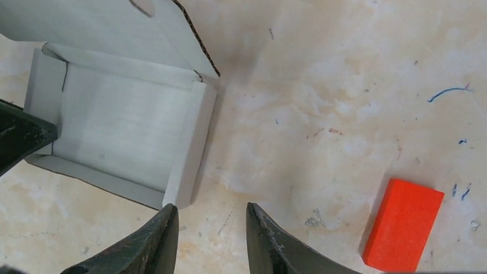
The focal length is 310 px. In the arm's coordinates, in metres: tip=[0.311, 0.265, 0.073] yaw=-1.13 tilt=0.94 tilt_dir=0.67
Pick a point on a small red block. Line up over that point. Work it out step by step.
Small red block: pixel (411, 202)
Going straight down, the gripper lands at: (240, 201)
Gap right in the picture: about 0.095 m
Gap up in the picture: about 0.003 m
Picture right, in the arm's axes = (cos(yaw), sin(yaw)) = (cos(-1.13), sin(-1.13)) = (0.427, -0.904)
Picture up, in the arm's axes = (-sin(yaw), cos(yaw)) = (0.904, 0.427)
Move = gap right * picture right + gap up * picture up = 0.095 * (0.427, -0.904) + 0.003 * (0.904, 0.427) = (0.043, -0.085) m
Target = tip + move = (0.311, 0.265) + (0.043, -0.085) = (0.354, 0.180) m
Distance to move = sqrt(0.043^2 + (-0.085)^2) = 0.095 m
Already lined up (within 0.02 m)? 0.095 >= 0.02, so no
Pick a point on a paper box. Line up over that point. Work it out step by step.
Paper box: pixel (123, 66)
Going straight down, the gripper lands at: (240, 201)
Gap right in the picture: about -0.075 m
Gap up in the picture: about 0.090 m
Picture right, in the arm's axes = (cos(yaw), sin(yaw)) = (cos(-1.13), sin(-1.13)) = (0.427, -0.904)
Picture up, in the arm's axes = (-sin(yaw), cos(yaw)) = (0.904, 0.427)
Move = gap right * picture right + gap up * picture up = -0.075 * (0.427, -0.904) + 0.090 * (0.904, 0.427) = (0.049, 0.106) m
Target = tip + move = (0.311, 0.265) + (0.049, 0.106) = (0.360, 0.371) m
Distance to move = sqrt(0.049^2 + 0.106^2) = 0.117 m
Already lined up (within 0.02 m)? 0.117 >= 0.02, so no
